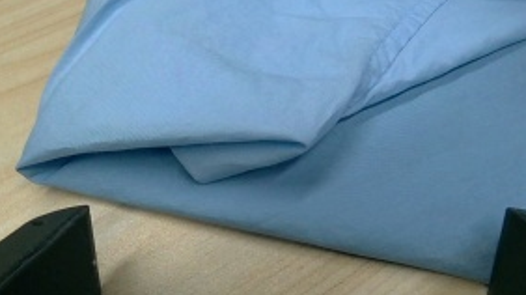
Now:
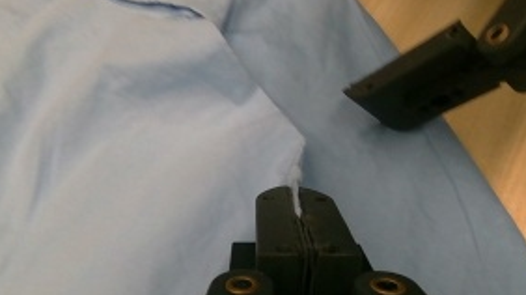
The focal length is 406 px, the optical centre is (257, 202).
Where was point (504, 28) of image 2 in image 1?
moved
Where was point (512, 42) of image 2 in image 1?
moved
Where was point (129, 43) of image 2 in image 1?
out of view
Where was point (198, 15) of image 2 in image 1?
out of view
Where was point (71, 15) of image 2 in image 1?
out of view
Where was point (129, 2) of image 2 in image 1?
out of view
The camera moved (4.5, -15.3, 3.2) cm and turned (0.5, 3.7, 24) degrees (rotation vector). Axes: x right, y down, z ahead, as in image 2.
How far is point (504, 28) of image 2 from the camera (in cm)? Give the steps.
Match in image 1: it moved, so can't triangulate
Estimated depth ≈ 9.3 cm
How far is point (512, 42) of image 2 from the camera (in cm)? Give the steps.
Match in image 1: it moved, so can't triangulate
Estimated depth ≈ 9.1 cm
